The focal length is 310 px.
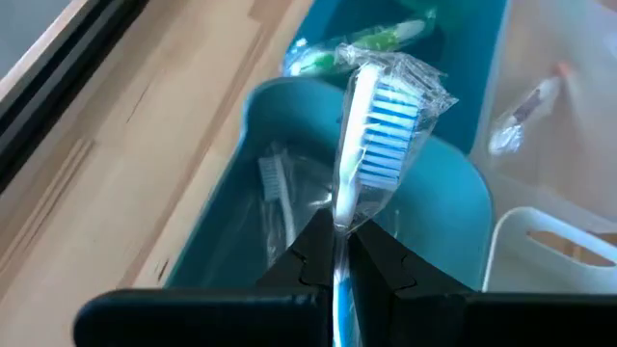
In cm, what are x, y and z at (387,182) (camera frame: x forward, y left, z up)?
(8.9, -2.2, -0.2)

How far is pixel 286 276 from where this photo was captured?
0.063m

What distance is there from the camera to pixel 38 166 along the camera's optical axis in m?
0.196

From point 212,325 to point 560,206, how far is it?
329 mm

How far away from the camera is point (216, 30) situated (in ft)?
0.816

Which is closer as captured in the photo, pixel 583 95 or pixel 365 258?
pixel 365 258

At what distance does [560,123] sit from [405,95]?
0.302 m

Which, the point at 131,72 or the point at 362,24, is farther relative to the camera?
the point at 362,24

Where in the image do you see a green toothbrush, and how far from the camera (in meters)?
(371, 43), 0.224 meters

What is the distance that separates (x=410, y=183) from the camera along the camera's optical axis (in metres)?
0.205

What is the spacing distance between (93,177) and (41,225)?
0.127 feet

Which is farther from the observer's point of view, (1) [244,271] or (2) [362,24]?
(2) [362,24]

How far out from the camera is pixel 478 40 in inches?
9.49

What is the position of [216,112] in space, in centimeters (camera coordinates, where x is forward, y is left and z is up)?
(23.2, 7.0, 4.7)

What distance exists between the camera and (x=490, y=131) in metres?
0.199

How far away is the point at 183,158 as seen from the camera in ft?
0.714

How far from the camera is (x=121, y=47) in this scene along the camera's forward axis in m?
0.228

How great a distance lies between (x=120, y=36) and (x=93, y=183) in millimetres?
112
